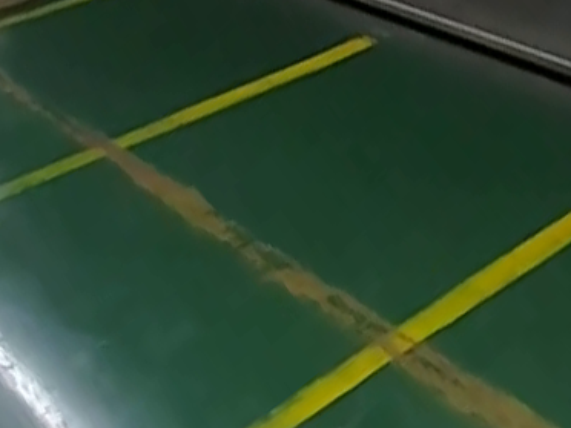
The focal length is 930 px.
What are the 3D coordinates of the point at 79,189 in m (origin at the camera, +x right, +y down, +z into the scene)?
(-0.180, -0.021, 0.804)

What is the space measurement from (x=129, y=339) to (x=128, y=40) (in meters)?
0.71

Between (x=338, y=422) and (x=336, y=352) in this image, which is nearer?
(x=338, y=422)

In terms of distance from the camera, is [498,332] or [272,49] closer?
[498,332]

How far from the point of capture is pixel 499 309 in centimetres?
81.3

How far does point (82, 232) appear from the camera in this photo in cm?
75.3

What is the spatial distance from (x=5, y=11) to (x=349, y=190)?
0.48 m

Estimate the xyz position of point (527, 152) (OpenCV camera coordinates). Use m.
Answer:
(0.277, -0.071, 1.085)

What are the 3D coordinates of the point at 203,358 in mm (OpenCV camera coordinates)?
(-55, 96, 626)

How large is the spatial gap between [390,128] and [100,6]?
423mm

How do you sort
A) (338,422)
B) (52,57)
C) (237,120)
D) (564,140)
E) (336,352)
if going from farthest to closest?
1. (52,57)
2. (564,140)
3. (237,120)
4. (336,352)
5. (338,422)

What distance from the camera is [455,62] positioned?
3.337 feet

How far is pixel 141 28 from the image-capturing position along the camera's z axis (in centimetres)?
126.0

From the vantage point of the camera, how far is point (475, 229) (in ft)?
3.64

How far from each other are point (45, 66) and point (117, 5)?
0.12 metres

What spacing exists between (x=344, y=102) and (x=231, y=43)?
17.03 inches

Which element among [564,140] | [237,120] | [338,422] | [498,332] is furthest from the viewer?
[564,140]

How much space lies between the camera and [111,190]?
2.623 ft

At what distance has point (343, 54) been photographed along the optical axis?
1013 mm

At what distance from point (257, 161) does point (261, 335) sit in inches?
14.60

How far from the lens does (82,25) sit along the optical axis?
3.899 ft

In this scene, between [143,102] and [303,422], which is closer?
[303,422]

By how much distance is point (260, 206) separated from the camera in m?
1.02
